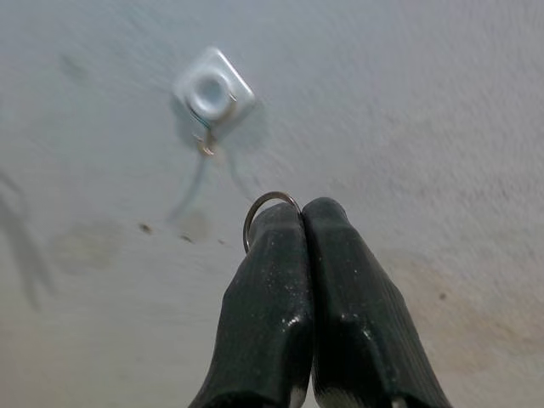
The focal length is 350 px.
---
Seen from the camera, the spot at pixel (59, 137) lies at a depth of 10.7 in.
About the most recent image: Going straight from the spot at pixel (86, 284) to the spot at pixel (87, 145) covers 5.0 in.
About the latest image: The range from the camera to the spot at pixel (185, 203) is 10.1 in.
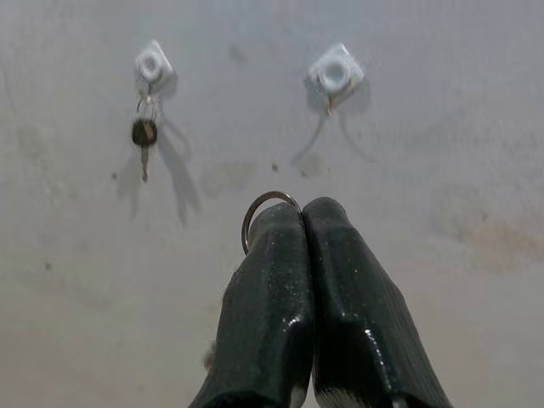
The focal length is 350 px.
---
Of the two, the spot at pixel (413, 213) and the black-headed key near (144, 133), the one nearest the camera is the spot at pixel (413, 213).
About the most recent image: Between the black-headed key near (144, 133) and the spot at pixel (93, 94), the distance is 4.6 in.
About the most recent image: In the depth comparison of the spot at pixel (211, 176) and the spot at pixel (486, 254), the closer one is the spot at pixel (486, 254).
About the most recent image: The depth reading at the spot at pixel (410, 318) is 2.5 in.
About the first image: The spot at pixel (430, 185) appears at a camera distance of 8.1 in.
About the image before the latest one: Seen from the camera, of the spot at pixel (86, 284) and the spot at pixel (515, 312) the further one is the spot at pixel (86, 284).
